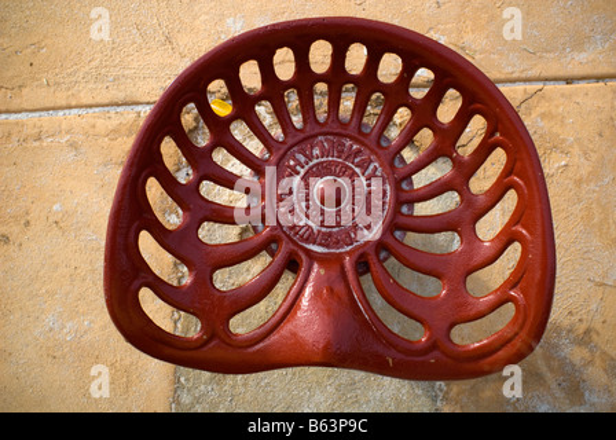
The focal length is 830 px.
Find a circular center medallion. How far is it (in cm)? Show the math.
Position in the image: (332, 194)
Edge pixels: (308, 139), (354, 246)
Apparent span = sqrt((354 - 308)**2 + (246 - 139)**2) = 116 px
Actual span ~ 11.2 cm
Depth = focal length * actual span / apparent span = 830 * 11.2 / 116 = 80.1 cm
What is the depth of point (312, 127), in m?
0.81
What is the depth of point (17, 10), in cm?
96.8
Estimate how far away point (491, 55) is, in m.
0.91
